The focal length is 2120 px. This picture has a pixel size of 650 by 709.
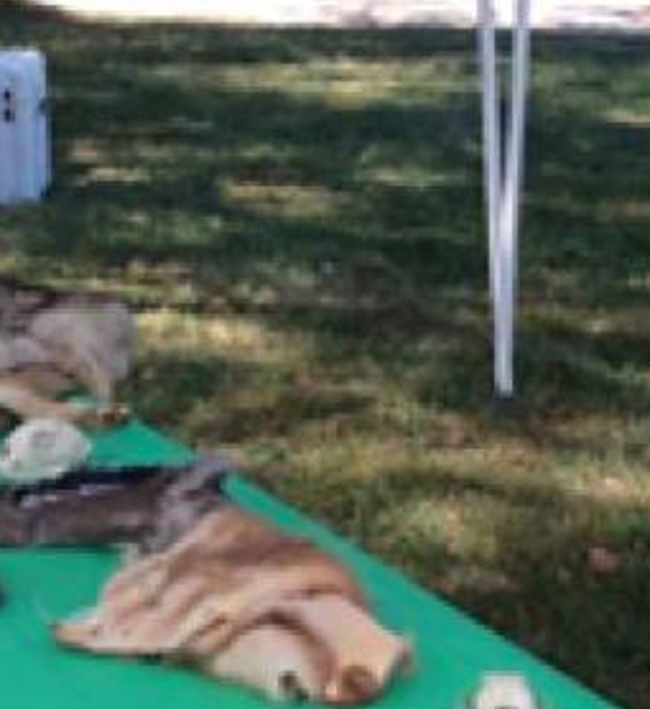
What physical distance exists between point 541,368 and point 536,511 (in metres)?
0.97

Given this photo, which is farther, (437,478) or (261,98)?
(261,98)

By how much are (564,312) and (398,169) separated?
2079 mm

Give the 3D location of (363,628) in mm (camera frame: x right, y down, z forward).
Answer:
(42, 298, 2313)

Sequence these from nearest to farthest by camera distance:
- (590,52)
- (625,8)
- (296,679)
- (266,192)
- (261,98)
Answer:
(296,679) → (266,192) → (261,98) → (590,52) → (625,8)

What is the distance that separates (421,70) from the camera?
34.3 feet

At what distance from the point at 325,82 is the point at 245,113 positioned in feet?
3.37

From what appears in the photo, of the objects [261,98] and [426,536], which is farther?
[261,98]

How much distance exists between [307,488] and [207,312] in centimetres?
142

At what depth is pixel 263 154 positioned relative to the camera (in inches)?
321

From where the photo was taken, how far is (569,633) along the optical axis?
3909 mm

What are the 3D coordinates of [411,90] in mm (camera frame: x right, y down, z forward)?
(401, -1220, 9811)

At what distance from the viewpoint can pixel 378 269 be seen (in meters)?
6.40

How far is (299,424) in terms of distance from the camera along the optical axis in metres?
4.94

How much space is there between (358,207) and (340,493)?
2.84m

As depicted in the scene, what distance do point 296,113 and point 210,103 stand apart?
17.5 inches

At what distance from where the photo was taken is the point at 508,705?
7.05 feet

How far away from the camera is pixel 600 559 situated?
4.24 metres

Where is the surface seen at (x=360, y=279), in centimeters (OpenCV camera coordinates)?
(11, -22, 627)

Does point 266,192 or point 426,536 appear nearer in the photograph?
point 426,536

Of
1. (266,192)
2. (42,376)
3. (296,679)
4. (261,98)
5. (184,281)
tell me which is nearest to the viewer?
(296,679)

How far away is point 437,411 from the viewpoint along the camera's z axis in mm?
5061

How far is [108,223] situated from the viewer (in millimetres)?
6875
